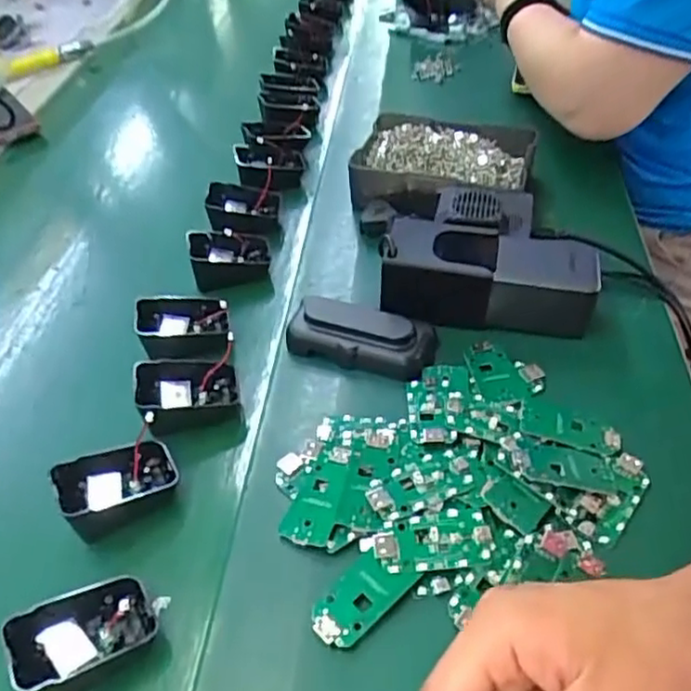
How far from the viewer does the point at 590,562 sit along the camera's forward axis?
0.359 metres

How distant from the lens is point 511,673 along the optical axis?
23.8cm

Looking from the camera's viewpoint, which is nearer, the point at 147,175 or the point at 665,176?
the point at 665,176

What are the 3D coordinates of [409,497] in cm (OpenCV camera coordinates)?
(3.7, 8.9, 38.8)

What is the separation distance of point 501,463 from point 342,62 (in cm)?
75.1

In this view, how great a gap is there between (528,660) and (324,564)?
0.168 meters

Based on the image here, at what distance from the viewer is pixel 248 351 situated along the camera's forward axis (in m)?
0.518

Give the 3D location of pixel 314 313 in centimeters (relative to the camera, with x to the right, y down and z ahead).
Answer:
(-2.3, -2.4, 49.5)

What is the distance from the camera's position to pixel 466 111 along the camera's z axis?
973 millimetres

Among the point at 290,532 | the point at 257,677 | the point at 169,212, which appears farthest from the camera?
the point at 169,212

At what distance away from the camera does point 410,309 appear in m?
0.501

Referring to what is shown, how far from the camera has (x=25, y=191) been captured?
2.712 feet

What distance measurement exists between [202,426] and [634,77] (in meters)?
0.528

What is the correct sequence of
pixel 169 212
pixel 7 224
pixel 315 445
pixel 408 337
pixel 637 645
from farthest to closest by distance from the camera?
pixel 169 212
pixel 7 224
pixel 408 337
pixel 315 445
pixel 637 645

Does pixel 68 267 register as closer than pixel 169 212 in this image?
Yes

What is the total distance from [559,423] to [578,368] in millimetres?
64

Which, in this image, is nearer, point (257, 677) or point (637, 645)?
point (637, 645)

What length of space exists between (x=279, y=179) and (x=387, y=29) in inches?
17.56

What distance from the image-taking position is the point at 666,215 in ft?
2.289

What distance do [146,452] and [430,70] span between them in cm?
65.2

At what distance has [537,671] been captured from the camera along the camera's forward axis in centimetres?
23.5

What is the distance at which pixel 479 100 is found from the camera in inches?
38.46

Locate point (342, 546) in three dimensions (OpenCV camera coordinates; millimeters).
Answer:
(-2, 116, 384)
